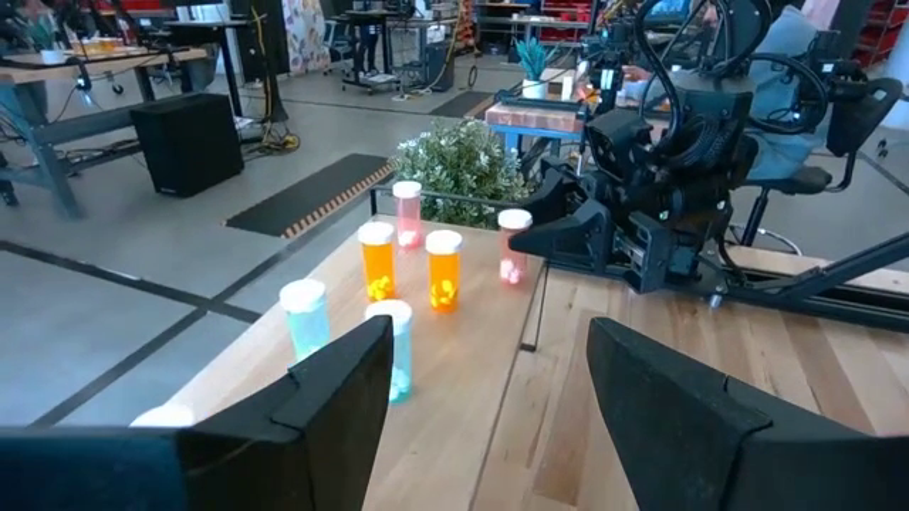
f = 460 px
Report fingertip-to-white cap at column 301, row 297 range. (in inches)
Approximately 7.8 inches
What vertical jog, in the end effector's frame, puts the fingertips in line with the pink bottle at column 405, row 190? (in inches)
Down 1.3 inches
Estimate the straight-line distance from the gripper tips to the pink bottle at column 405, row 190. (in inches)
Approximately 13.3 inches
